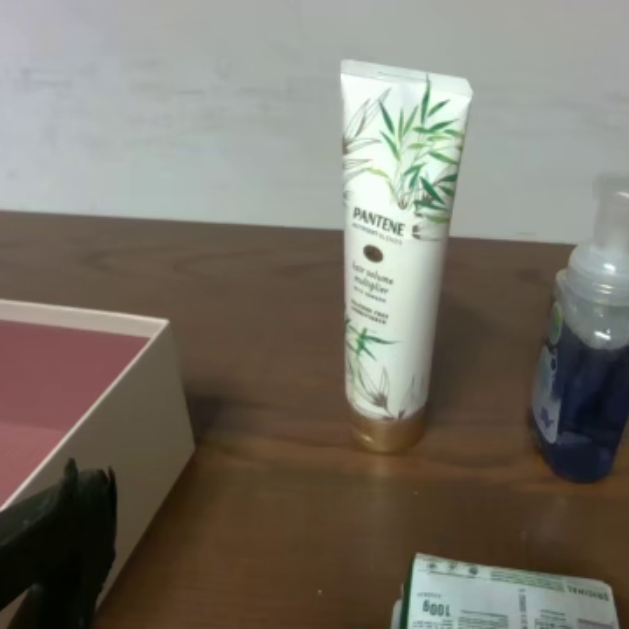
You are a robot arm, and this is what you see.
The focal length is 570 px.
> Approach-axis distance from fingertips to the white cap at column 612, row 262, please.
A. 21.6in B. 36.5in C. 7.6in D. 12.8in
C
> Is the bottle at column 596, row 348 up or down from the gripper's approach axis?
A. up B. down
B
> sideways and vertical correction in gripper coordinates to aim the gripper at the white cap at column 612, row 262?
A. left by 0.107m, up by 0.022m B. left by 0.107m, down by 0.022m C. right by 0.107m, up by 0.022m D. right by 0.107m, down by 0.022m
D
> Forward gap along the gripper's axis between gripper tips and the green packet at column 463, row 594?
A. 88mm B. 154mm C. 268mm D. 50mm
A
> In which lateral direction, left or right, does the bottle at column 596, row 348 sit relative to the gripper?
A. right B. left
A
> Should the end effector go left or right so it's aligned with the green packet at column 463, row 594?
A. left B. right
B
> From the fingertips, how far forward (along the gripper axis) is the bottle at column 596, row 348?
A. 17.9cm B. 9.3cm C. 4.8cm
A
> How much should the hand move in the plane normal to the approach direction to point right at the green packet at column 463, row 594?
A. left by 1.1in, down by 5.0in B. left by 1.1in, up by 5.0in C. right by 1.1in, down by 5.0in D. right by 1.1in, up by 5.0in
C
